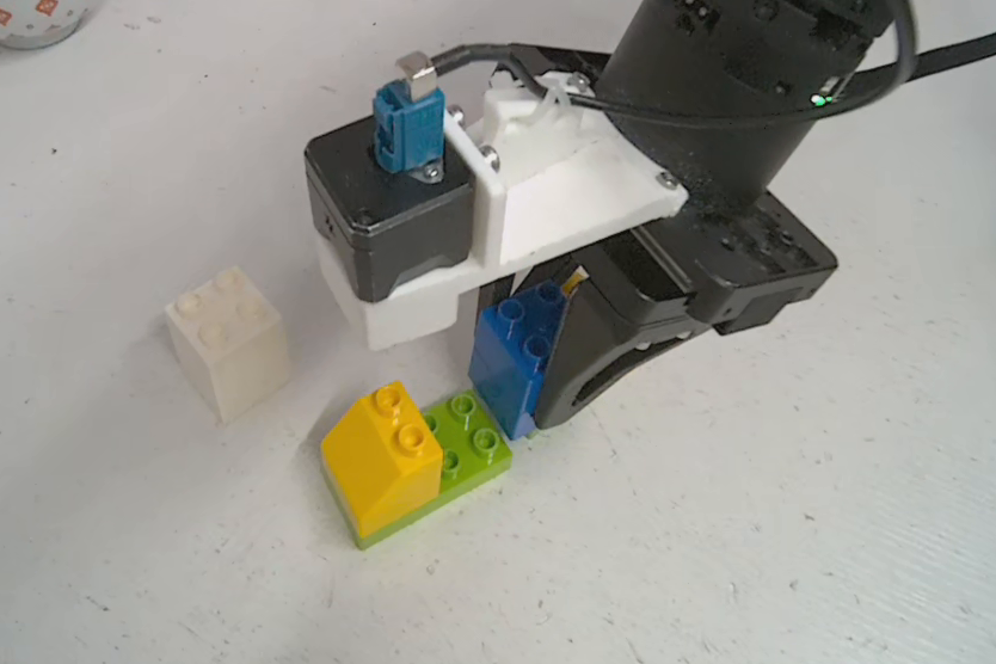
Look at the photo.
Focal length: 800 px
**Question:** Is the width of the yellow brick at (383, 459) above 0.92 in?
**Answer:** yes

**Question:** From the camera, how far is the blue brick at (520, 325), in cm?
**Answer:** It's 27.5 cm away.

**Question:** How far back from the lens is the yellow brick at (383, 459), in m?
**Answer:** It's roughly 0.261 m from the lens.

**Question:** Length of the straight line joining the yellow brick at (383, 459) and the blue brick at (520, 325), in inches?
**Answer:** Somewhere around 2.5 in.

